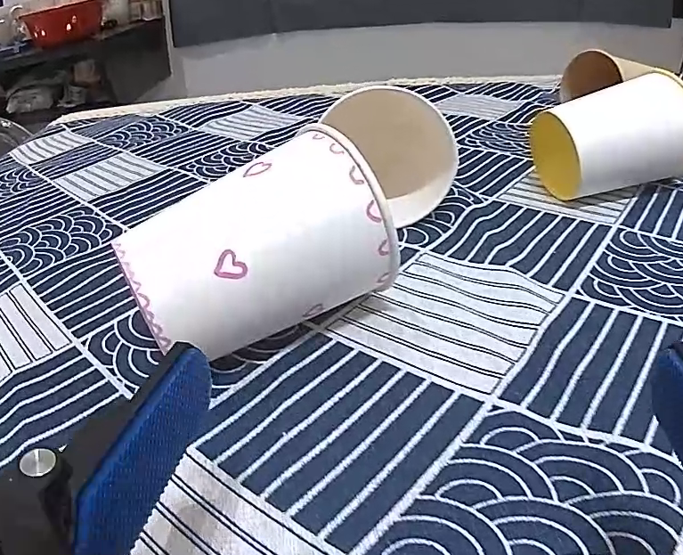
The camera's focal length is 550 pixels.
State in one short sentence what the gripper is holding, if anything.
The gripper is open and isn't holding anything.
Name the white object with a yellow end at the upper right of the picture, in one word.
Cup
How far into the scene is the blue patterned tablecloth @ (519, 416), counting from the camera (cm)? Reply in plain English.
Around 16.6 cm.
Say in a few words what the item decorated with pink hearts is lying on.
A blue and white patterned tablecloth
